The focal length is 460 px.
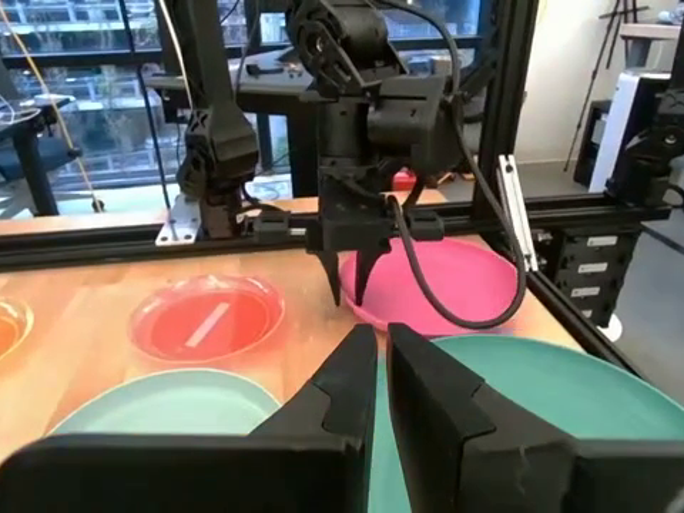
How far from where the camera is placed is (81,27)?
8.488 feet

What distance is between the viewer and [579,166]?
322.2cm

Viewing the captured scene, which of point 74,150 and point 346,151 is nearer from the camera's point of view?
point 346,151

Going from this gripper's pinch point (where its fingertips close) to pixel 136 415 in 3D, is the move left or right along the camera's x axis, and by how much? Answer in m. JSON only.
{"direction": "left", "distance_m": 0.173}

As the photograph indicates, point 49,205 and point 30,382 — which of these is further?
point 49,205

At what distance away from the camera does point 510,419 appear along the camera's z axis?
0.203 feet

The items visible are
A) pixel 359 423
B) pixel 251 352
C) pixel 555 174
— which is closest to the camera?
pixel 359 423

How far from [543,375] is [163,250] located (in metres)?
0.458

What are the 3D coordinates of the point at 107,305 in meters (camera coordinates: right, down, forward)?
(-0.258, 0.054, 0.501)

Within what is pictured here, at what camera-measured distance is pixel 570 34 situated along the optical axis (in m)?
2.998

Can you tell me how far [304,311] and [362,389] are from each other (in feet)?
1.383

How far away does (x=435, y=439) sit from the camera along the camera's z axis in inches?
2.72

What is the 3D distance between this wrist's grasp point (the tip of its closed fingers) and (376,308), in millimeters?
385

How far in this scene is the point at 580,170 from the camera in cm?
320.9

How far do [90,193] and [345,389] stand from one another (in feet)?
9.570

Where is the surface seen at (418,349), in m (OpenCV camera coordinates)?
(0.015, 0.018, 0.088)

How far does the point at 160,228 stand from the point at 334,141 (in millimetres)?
333

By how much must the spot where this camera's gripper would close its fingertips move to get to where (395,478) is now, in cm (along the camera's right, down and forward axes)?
(2.6, 12.2, 18.4)

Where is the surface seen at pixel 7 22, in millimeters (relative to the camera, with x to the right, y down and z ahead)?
(-1861, -1306, 2526)

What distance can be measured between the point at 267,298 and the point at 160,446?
0.481m

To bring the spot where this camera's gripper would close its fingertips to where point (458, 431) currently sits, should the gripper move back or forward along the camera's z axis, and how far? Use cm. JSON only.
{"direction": "back", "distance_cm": 4.9}

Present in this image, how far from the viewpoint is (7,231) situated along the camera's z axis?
63.8 cm

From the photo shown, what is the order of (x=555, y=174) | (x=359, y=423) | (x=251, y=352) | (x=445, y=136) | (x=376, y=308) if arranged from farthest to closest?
1. (x=555, y=174)
2. (x=376, y=308)
3. (x=251, y=352)
4. (x=445, y=136)
5. (x=359, y=423)

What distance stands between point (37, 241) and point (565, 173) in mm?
3402

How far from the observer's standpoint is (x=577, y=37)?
3011mm

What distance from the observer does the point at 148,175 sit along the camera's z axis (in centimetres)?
299.3

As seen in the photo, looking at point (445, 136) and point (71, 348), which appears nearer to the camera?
point (445, 136)
